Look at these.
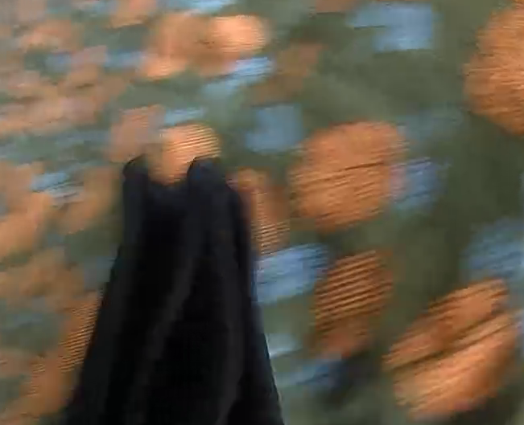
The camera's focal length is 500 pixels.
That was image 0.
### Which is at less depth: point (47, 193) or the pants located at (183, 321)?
pants located at (183, 321)

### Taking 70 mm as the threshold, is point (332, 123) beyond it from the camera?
Yes.

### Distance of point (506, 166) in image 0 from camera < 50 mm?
No.

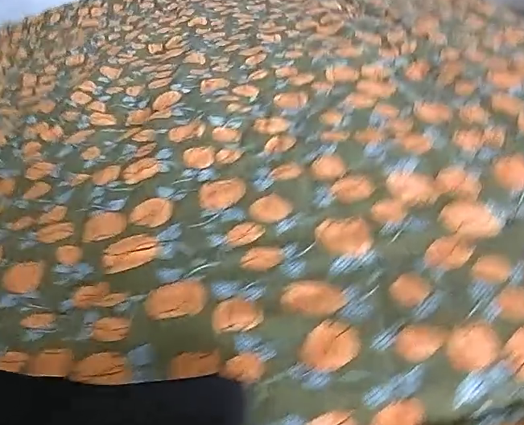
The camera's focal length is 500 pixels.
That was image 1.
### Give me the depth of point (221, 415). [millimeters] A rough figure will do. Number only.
283

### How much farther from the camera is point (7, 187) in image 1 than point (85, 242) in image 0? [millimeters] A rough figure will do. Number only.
331

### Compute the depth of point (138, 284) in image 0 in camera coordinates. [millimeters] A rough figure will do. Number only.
138

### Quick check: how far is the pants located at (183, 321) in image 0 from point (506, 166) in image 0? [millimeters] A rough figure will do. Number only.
91

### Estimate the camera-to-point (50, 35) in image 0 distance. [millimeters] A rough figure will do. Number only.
437

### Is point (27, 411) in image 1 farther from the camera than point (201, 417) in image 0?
Yes.

